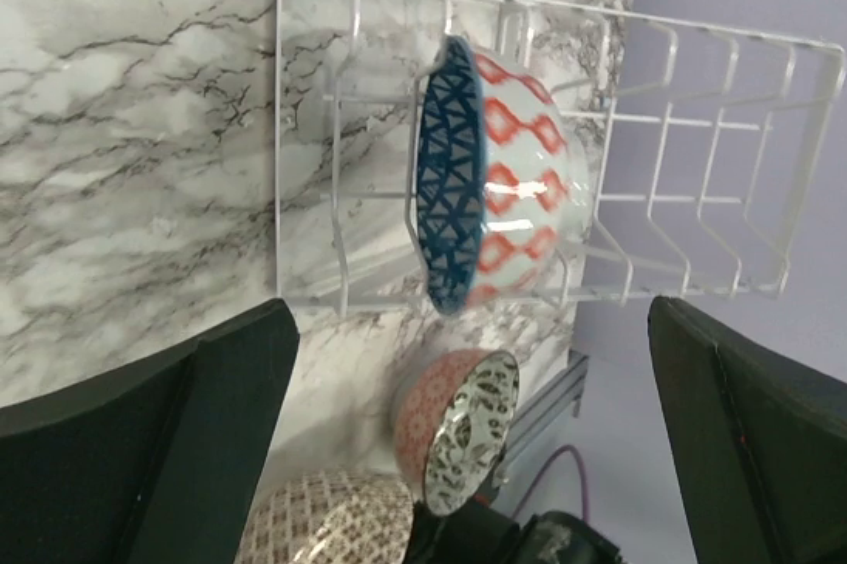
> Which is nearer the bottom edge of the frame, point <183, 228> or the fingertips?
the fingertips
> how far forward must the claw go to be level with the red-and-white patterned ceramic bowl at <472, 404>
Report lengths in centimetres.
10.9
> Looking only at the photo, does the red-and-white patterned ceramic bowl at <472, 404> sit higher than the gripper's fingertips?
no
